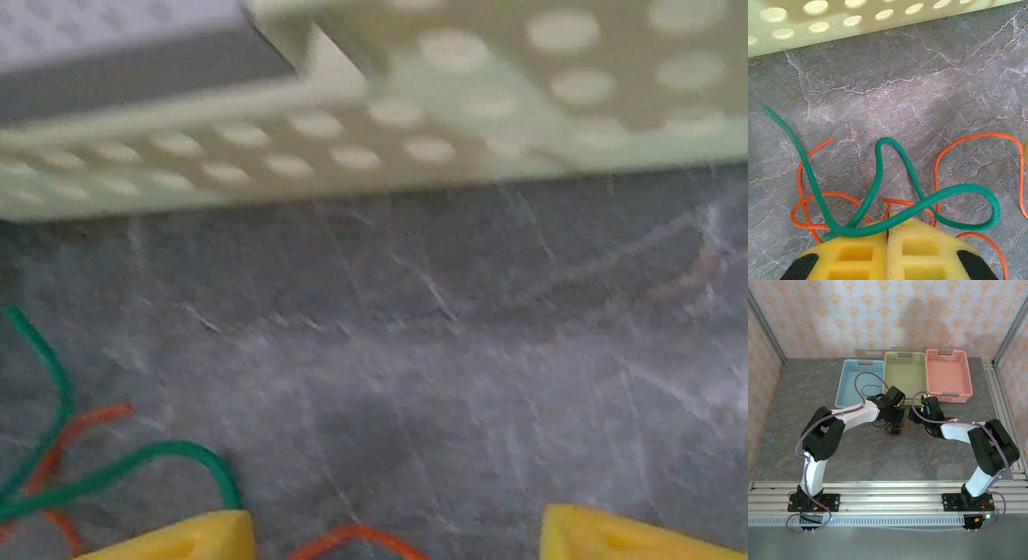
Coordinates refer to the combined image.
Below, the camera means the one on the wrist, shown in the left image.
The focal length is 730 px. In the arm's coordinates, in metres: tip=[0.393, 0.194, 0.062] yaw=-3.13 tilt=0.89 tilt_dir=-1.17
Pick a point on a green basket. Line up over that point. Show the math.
Green basket: pixel (533, 69)
Where the gripper would land: (494, 535)
Gap right in the image ≈ 0.024 m
Gap up in the image ≈ 0.060 m
Image right, in the arm's axes = (cos(yaw), sin(yaw)) = (cos(-3.13), sin(-3.13)) = (-1.000, -0.012)
Image up, in the arm's axes = (-sin(yaw), cos(yaw)) = (0.012, -1.000)
Move = gap right × image right + gap up × image up = 0.024 × (-1.000, -0.012) + 0.060 × (0.012, -1.000) = (-0.023, -0.060) m
Target = tip + move = (0.393, 0.194) + (-0.023, -0.060) = (0.370, 0.134) m
Distance to move = √((-0.023)² + (-0.060)²) = 0.064 m
Already lined up (within 0.02 m)? 0.064 ≥ 0.02, so no
